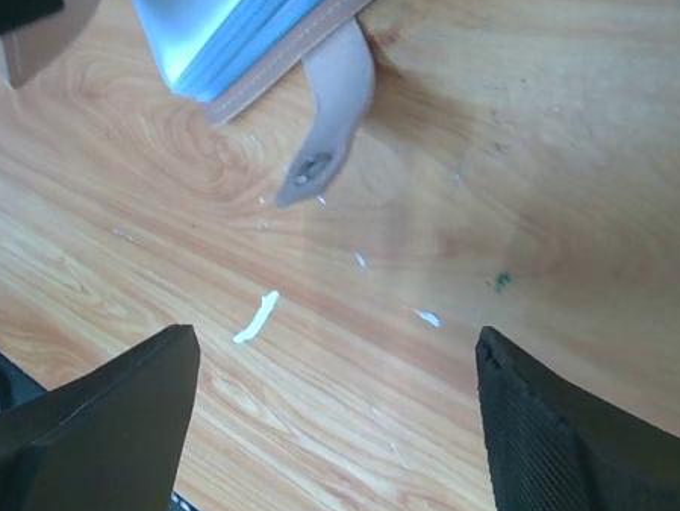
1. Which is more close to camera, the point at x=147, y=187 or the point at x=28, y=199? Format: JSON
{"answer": "point at x=147, y=187"}
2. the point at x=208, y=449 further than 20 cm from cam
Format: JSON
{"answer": true}
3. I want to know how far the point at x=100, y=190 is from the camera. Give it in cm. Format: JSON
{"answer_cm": 26.7}
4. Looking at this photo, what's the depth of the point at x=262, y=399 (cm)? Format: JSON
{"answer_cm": 23.4}
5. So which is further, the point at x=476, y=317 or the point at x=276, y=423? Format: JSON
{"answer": "point at x=276, y=423"}
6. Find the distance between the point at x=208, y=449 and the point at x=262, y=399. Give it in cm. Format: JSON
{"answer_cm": 5.2}
